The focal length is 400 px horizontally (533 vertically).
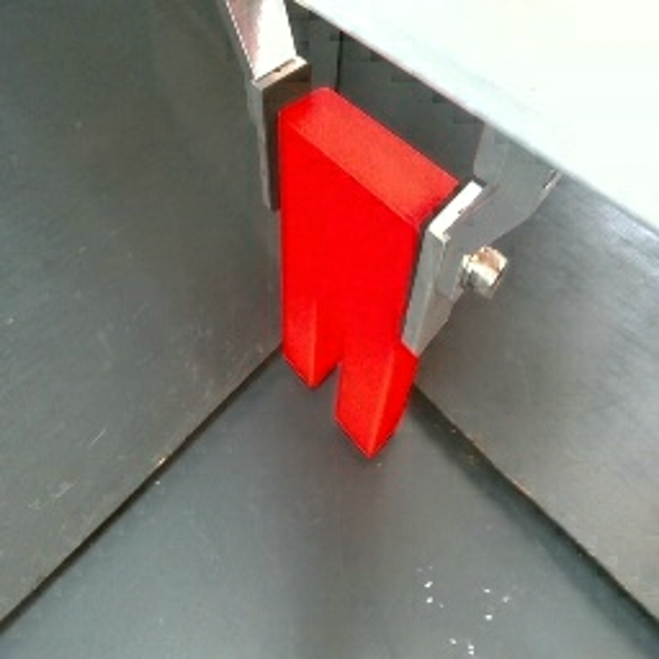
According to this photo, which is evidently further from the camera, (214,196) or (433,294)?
(214,196)

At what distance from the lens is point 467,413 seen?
0.190 metres

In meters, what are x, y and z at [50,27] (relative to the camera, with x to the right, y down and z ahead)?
(-0.104, -0.088, 0.153)

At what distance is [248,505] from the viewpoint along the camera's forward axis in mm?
181

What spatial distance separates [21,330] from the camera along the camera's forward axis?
0.149m

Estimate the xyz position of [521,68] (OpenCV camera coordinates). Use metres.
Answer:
(0.033, -0.032, 0.065)

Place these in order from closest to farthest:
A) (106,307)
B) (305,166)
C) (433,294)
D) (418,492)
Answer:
(433,294), (305,166), (106,307), (418,492)

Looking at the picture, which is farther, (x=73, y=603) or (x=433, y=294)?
(x=73, y=603)

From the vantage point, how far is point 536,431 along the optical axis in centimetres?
17.7

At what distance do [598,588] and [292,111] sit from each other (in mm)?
193

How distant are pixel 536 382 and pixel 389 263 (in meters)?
0.095

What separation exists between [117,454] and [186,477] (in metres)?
0.031

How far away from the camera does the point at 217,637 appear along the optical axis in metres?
0.156

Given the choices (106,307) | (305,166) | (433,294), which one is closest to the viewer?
(433,294)

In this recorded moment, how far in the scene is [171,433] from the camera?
0.595ft

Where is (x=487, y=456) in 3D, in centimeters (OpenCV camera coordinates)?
(7.7, 4.3, 18.5)

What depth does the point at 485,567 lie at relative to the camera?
0.173m

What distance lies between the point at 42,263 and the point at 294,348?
0.109 m

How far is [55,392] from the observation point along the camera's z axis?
0.511 ft

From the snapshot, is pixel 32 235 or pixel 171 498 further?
pixel 171 498

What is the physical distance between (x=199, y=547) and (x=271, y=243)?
11.3cm

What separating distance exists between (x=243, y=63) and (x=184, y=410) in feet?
0.371

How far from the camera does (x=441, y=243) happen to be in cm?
10.6
